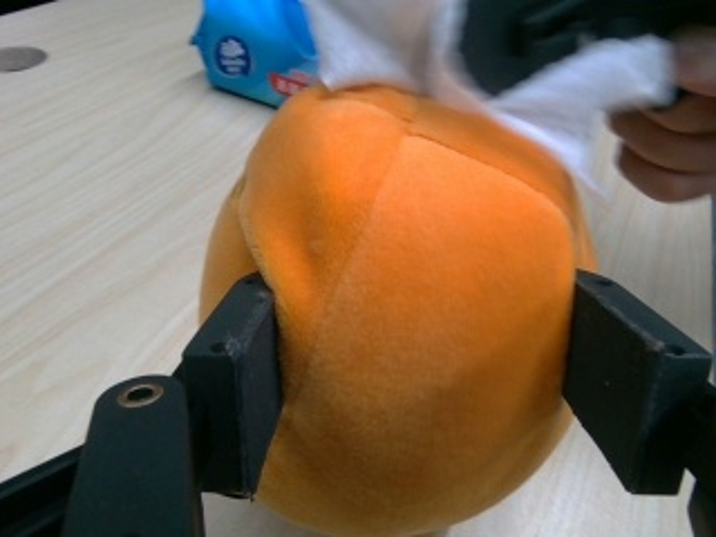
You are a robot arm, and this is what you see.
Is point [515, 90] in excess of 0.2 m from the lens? No
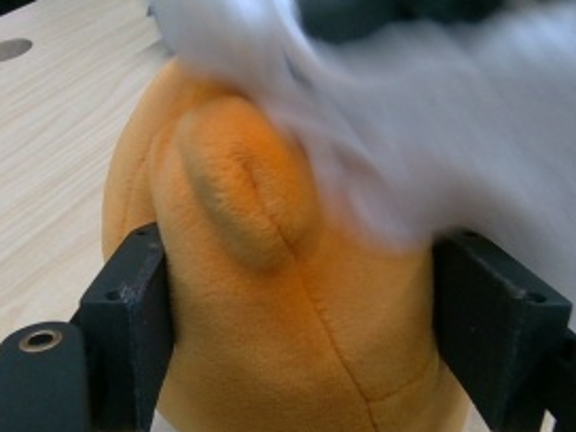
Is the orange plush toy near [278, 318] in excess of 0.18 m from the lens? No
